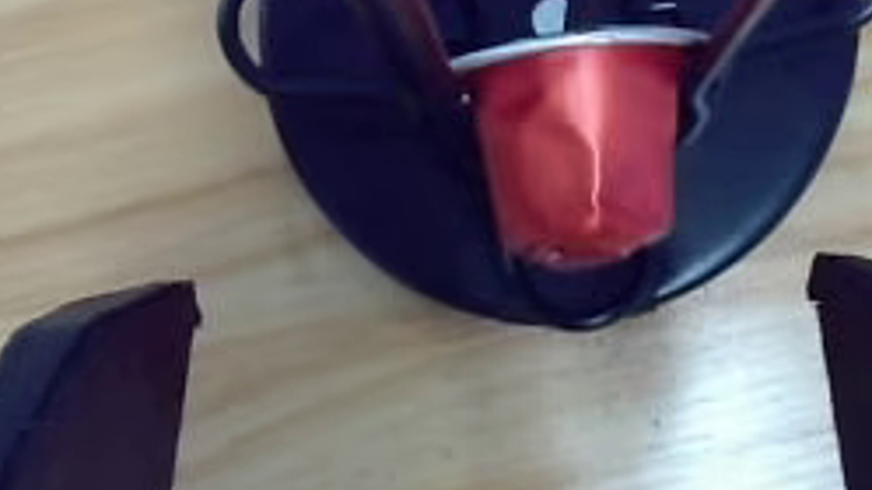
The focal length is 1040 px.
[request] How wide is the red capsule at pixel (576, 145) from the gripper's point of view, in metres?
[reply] 0.028 metres.
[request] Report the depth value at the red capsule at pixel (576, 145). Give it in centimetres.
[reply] 13.4 centimetres.
